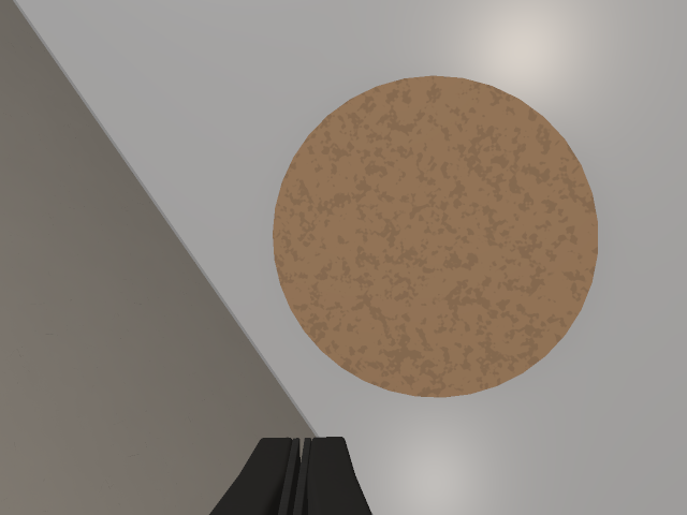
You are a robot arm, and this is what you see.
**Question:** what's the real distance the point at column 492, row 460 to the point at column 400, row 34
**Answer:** 4.6 in

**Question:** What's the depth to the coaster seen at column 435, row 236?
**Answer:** 5.8 in

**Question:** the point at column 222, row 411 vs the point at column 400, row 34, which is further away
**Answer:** The point at column 222, row 411

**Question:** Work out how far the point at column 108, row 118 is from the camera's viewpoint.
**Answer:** 6.7 in

